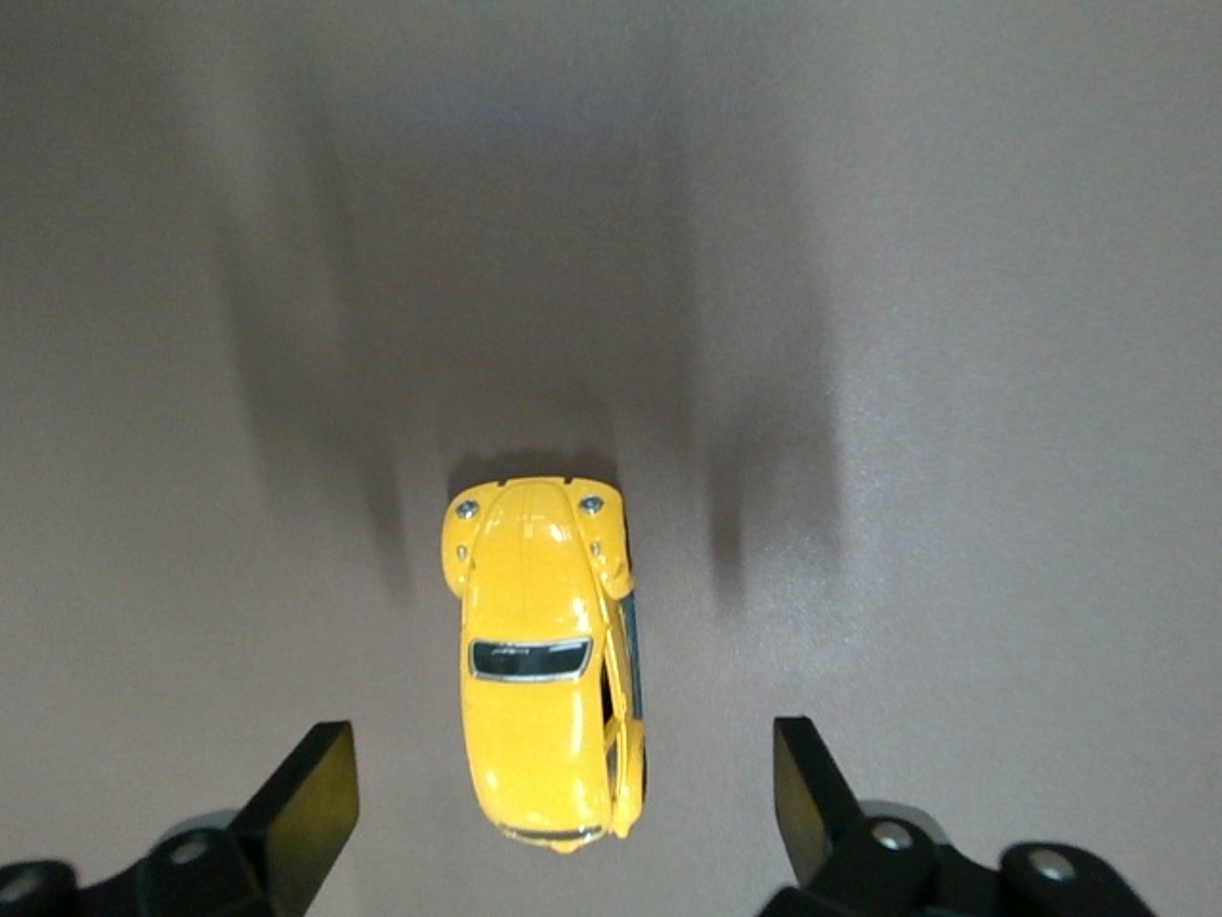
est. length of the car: 0.089 m.
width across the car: 0.042 m.
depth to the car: 0.163 m.
